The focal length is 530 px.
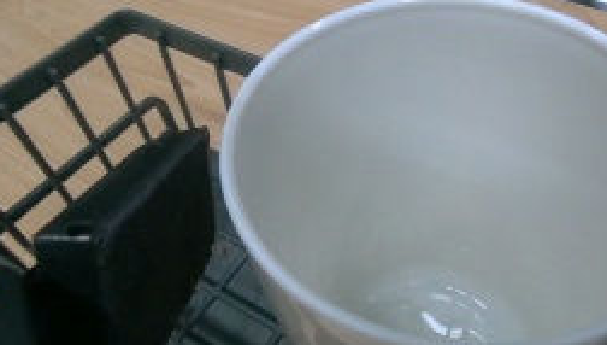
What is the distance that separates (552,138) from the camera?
0.104 m

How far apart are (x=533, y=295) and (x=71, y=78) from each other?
312mm

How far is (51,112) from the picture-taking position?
0.326 m

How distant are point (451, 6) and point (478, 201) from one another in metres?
0.051

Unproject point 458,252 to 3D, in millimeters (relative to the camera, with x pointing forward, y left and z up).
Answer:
(140, -42, -22)

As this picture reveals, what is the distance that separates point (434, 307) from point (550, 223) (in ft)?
0.144

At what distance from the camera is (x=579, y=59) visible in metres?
0.091

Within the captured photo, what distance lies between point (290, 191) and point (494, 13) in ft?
0.178

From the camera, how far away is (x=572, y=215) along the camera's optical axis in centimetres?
10.7

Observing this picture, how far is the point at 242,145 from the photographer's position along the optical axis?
8.0cm

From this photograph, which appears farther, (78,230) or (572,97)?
(572,97)

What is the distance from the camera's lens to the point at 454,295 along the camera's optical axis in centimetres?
14.4

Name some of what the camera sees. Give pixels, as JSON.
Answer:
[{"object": "basket", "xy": [13, 136]}]

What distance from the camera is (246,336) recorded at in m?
0.192

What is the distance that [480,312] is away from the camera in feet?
0.462

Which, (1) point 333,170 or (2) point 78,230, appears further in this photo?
(1) point 333,170

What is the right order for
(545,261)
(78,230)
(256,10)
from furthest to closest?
(256,10) > (545,261) > (78,230)

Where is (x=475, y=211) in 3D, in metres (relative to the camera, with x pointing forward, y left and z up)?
(0.130, -0.044, -0.010)
